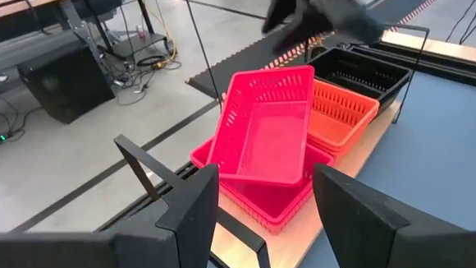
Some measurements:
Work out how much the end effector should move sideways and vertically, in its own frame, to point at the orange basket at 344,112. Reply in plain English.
The sideways and vertical offset from the gripper's axis to the orange basket at 344,112 is 0.147 metres right and 0.063 metres down.
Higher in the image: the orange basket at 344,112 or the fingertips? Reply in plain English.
In the image, the orange basket at 344,112 appears higher than the fingertips.
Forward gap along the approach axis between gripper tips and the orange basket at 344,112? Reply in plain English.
Only counting the approach direction, the orange basket at 344,112 is forward of the fingertip plane by 0.305 metres.
